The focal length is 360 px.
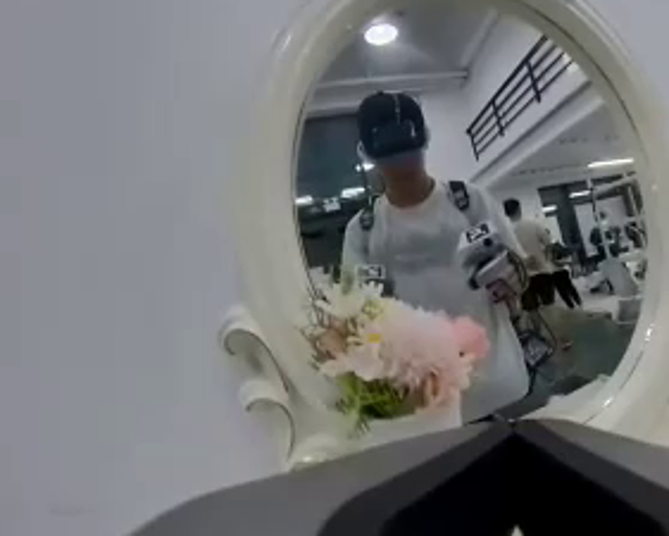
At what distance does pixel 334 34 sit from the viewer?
1.145ft

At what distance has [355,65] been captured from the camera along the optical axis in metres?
0.378

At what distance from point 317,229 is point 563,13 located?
16.31 inches

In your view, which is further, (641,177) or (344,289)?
(641,177)

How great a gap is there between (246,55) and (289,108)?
0.080 meters

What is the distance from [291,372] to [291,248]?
0.360ft

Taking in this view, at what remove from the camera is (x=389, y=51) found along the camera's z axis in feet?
1.248

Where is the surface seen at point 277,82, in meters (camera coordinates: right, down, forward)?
(-0.064, -0.174, 0.342)

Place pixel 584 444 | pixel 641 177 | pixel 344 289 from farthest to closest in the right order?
pixel 641 177 → pixel 344 289 → pixel 584 444

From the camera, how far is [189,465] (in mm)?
365

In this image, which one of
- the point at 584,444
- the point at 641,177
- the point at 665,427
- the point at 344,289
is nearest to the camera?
the point at 584,444

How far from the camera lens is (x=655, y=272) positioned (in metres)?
0.343

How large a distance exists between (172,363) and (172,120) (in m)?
0.231

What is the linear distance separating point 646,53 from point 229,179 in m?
0.592

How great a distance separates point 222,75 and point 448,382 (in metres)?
0.359

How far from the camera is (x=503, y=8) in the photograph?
36.7 centimetres

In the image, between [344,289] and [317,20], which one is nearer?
[344,289]

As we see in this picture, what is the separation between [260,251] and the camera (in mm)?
340

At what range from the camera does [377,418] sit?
24.5 cm

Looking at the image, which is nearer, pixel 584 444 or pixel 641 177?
pixel 584 444

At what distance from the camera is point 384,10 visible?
361mm

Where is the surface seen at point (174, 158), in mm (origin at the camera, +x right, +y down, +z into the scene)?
(-162, -103, 369)

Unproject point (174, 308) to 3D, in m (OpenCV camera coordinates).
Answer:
(-0.153, 0.038, 0.368)
